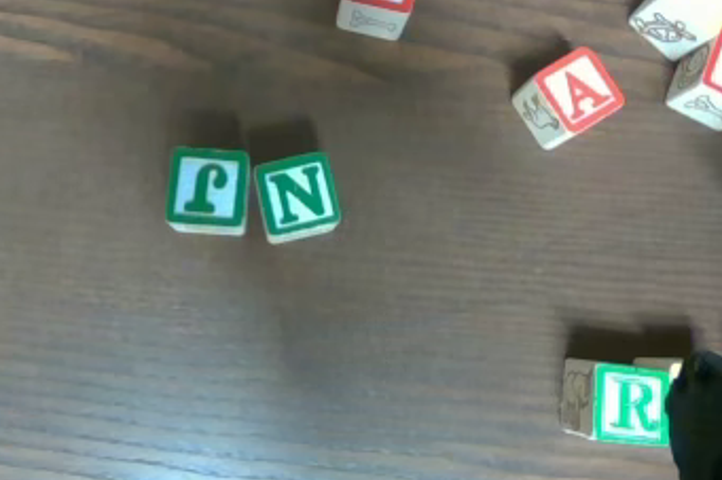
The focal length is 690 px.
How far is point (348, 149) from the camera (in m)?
0.30
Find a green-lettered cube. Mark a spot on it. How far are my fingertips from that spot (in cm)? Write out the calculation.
Where the fingertips would meet: pixel (314, 392), depth ≈ 9.5 cm
Green-lettered cube: pixel (212, 172), depth ≈ 26.8 cm
Forward = object depth - fingertip depth = 26.8 - 9.5 = 17.3 cm
Right of the fingertips ≈ -4.1 cm
Down from the fingertips ≈ -2.5 cm
Total distance = √(forward² + right² + down²) = √(17.3² + (-4.1)² + (-2.5)²) = 18.0 cm
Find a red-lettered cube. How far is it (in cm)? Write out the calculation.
Position in the image: (568, 96)
Edge pixels: (528, 124), (606, 73)
Size in pixels = √((606 - 528)² + (124 - 73)²) = 93 px
Real size ≈ 3.8 cm
Distance from the camera = focal length · real size / size in pixels = 690 · 3.8 / 93 = 28.2 cm
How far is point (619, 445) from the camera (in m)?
0.28
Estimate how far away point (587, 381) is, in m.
0.27
